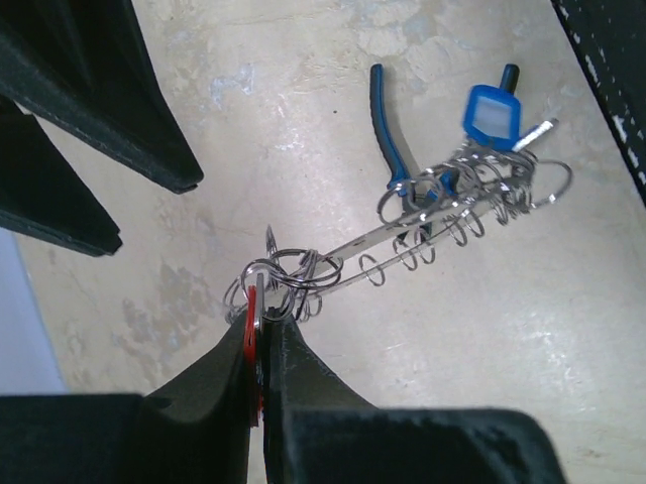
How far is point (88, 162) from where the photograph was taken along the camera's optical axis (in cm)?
52.9

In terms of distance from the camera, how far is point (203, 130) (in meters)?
0.452

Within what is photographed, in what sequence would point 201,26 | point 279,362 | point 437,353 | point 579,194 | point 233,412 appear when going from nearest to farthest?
1. point 233,412
2. point 279,362
3. point 579,194
4. point 437,353
5. point 201,26

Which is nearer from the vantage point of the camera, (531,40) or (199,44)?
(531,40)

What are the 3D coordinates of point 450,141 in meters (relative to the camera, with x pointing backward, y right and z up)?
(-0.356, 0.102, 0.080)

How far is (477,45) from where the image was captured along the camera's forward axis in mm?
340

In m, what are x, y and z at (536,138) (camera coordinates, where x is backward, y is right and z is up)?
(-0.331, 0.157, 0.076)

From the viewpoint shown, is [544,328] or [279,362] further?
[544,328]

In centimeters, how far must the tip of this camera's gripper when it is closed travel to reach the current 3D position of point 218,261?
32.9

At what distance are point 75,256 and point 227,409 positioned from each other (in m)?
0.587

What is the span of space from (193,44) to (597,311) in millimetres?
439

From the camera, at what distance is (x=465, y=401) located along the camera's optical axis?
372 millimetres

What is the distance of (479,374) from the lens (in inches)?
14.37

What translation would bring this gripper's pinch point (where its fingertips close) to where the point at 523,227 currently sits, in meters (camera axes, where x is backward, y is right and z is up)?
(-0.194, 0.171, 0.037)

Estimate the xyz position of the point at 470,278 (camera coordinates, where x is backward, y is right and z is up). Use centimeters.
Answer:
(-36.1, 11.9, -3.0)

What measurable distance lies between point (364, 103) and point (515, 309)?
0.688 feet

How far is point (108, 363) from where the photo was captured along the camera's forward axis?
1.821ft

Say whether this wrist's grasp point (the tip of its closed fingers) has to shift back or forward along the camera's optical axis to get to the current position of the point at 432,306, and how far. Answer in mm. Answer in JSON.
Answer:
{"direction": "forward", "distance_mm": 228}

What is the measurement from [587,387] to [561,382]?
1.7 cm

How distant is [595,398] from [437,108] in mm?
251

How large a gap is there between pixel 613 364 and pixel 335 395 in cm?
32.9

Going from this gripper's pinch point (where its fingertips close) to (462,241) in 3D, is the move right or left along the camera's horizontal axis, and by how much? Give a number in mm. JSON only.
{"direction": "right", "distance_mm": 131}

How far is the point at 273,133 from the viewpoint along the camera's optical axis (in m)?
0.419

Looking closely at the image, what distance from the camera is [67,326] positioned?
1.917 feet

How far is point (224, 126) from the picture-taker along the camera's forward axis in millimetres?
440

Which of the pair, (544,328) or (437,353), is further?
(437,353)

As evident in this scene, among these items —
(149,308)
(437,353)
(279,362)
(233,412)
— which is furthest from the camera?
(149,308)
